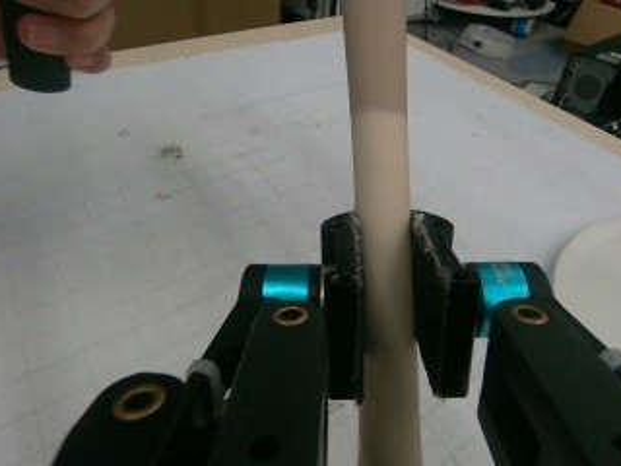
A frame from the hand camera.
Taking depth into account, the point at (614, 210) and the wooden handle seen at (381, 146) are 29.9 centimetres apart.
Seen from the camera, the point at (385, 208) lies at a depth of 9.3 centimetres.
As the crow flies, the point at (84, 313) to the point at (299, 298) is 19.5 centimetres.
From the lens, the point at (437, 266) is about 7.9 centimetres away.
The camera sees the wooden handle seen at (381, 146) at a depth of 9.1 centimetres.
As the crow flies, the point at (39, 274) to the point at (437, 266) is 25.0 centimetres.
